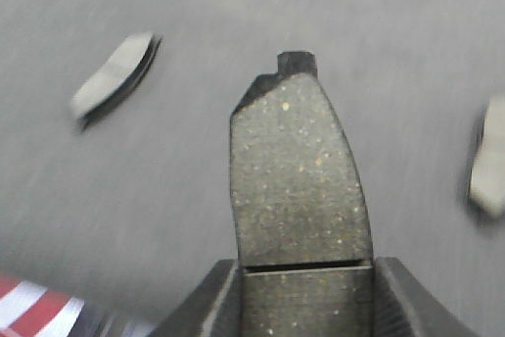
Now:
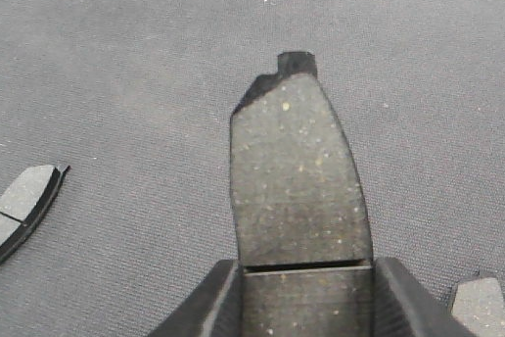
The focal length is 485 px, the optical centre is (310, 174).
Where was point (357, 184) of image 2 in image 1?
moved
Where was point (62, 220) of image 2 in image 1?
[160, 76]
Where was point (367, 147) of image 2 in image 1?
[411, 19]
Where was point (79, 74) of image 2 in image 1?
out of view
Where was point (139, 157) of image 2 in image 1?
[219, 31]
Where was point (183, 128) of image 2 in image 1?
[254, 11]
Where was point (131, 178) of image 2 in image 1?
[214, 46]
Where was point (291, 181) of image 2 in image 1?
moved
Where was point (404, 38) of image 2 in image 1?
out of view
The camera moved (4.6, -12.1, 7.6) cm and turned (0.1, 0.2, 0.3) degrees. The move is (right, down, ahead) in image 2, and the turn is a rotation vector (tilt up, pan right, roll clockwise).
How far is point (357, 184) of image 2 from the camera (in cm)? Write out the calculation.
In image 1: it moved, so can't triangulate
Depth by eye: about 12.2 cm
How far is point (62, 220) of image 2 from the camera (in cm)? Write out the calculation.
In image 1: (160, 76)
Lens distortion: small
Corrected for the turn = (160, 76) rotated by (-0.1, -0.2, -0.3) degrees = (158, 78)
Parallax in y = 78 - 220 = -142 px
Pixels from centre = 78 - 174 = -96 px
Depth = (focal length * move down - pixels from centre * move ahead) / parallax = (485 * (-12.1) - (-96) * 7.6) / (-142) = (-5868.5 - (-729.6)) / (-142) = -5138.9 / (-142) = 36.2 cm
